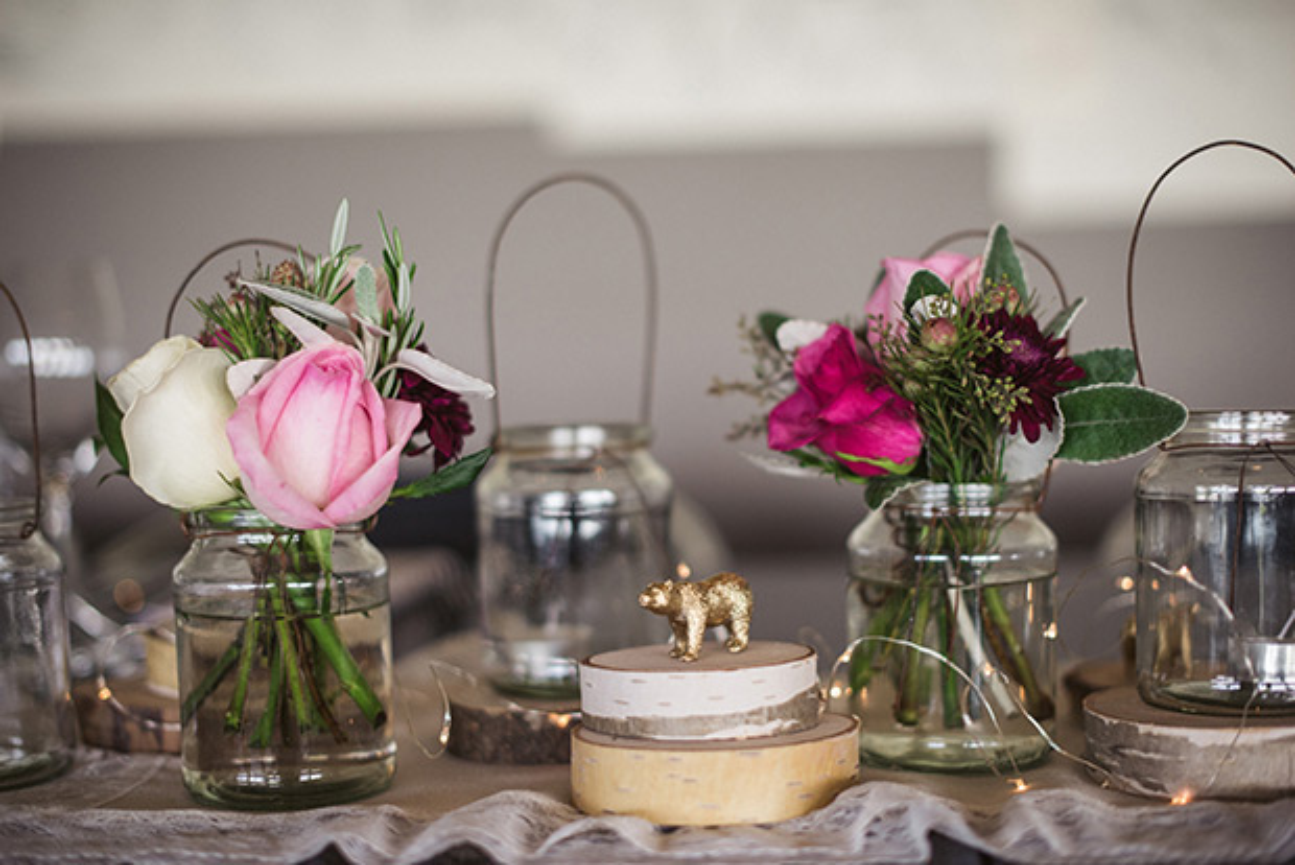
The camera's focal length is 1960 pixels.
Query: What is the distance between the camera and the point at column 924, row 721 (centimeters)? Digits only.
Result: 77.8
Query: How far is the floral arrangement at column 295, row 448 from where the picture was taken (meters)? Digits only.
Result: 0.704
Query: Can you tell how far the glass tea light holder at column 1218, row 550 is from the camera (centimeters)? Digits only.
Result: 74.5
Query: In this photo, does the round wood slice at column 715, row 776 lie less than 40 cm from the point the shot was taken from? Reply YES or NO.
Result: NO
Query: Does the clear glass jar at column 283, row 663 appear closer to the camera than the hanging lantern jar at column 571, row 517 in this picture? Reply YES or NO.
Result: YES
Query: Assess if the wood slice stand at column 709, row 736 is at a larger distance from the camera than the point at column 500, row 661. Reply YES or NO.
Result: NO
